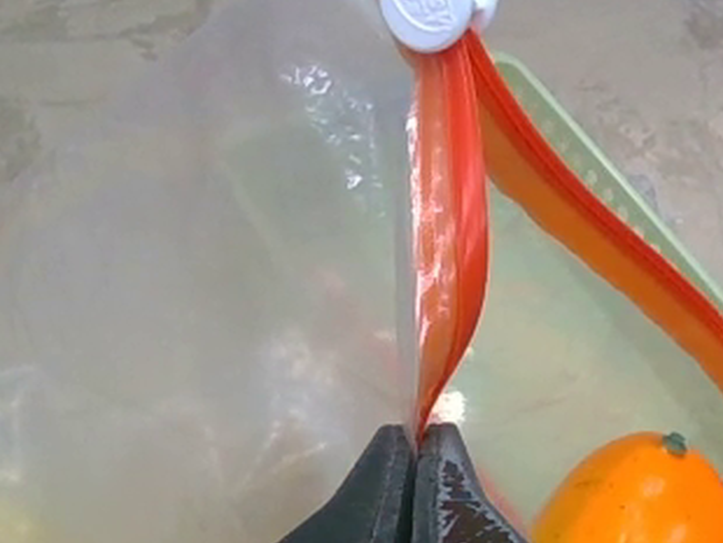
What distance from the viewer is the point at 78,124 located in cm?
58.2

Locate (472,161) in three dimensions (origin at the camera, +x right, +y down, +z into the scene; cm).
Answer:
(1.6, -1.6, 12.9)

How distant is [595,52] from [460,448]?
2.123 feet

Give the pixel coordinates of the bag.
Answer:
[110,306]

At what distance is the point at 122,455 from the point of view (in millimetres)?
421

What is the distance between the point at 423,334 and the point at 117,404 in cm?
33.4

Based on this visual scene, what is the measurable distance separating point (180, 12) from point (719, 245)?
0.41m

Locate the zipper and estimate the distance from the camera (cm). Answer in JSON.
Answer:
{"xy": [460, 238], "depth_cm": 12.7}

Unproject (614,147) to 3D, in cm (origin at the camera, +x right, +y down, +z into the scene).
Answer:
(18.8, -9.2, 65.8)

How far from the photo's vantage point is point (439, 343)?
0.416ft

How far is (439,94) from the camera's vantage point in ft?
0.43

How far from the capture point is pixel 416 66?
5.30 inches

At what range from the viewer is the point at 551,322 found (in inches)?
21.34

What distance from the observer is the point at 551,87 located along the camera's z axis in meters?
0.68

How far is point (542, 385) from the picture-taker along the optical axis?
0.52 metres

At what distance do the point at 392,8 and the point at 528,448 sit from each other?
398mm
